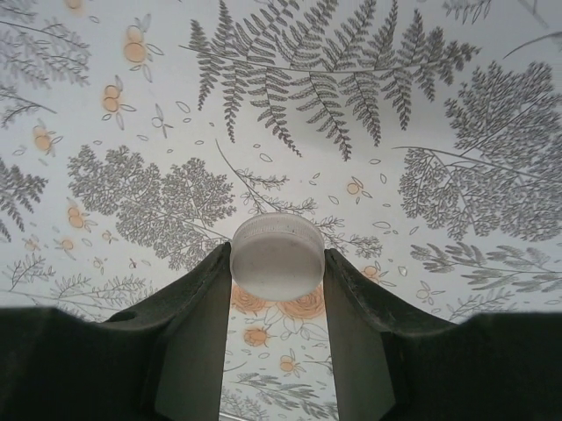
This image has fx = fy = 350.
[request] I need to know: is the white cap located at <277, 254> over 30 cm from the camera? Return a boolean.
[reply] false
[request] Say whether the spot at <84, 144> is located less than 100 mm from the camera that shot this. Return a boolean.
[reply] false
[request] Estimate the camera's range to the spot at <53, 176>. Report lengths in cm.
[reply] 24.5 cm
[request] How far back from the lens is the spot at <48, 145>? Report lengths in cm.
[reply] 23.6 cm
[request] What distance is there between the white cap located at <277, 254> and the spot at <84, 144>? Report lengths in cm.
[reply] 17.5 cm
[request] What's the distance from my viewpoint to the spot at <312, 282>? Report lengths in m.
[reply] 0.100 m
